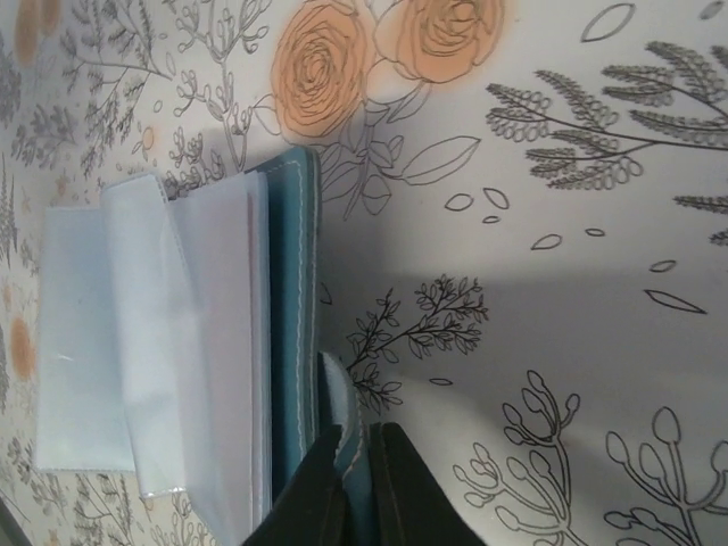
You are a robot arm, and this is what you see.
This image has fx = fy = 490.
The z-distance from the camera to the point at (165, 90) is 186mm.
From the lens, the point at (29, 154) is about 290mm away.
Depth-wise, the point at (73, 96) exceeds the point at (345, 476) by 167mm.
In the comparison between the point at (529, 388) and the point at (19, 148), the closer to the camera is the point at (529, 388).
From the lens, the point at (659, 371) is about 84mm away.
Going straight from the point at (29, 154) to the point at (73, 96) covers 73mm.
